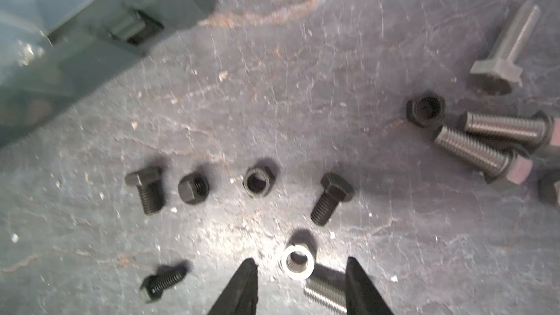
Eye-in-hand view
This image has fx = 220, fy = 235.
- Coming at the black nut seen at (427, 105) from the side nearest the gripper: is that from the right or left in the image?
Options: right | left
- left
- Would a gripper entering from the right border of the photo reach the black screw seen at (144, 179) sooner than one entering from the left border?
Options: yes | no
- no
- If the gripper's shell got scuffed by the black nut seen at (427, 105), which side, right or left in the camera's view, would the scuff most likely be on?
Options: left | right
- right
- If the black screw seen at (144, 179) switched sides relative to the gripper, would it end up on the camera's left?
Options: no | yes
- no
